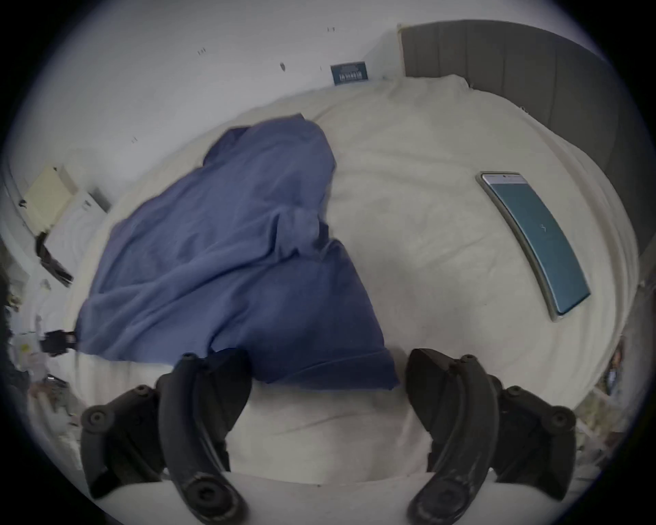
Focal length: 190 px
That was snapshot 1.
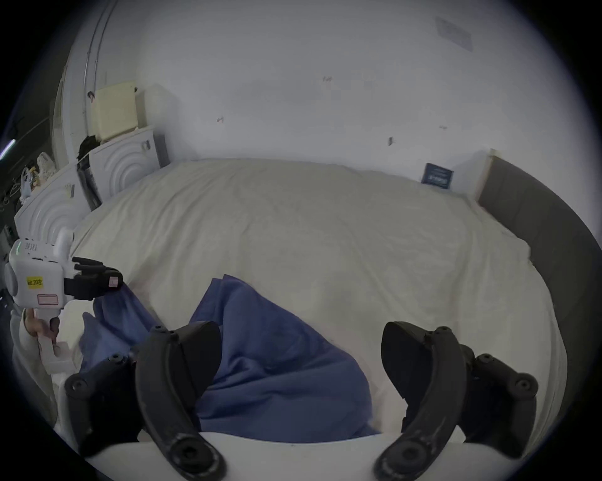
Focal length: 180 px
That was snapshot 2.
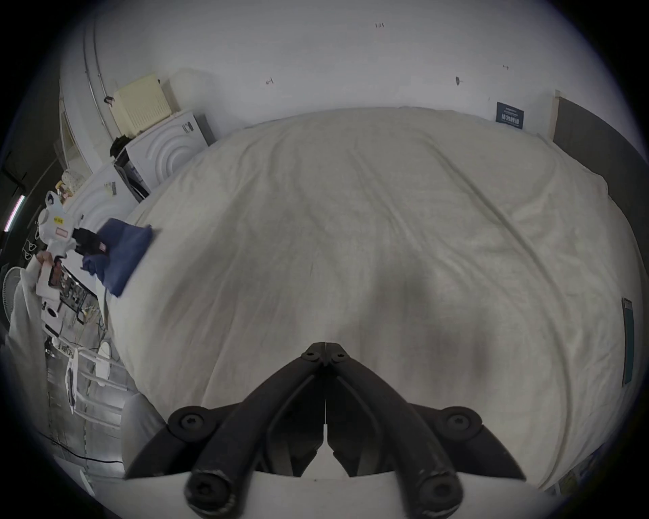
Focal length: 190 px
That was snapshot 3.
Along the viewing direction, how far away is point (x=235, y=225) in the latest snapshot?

26.8cm.

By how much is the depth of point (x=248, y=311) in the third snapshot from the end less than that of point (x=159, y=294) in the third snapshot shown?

5.3cm.

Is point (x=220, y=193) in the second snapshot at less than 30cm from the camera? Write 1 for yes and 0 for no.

0

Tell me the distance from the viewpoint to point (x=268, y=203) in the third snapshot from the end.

17.0cm.

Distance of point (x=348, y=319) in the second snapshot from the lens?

23.1cm.

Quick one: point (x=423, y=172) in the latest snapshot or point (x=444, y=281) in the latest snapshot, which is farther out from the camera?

Point (x=423, y=172) in the latest snapshot.

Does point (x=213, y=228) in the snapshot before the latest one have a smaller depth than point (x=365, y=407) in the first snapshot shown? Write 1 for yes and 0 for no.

0

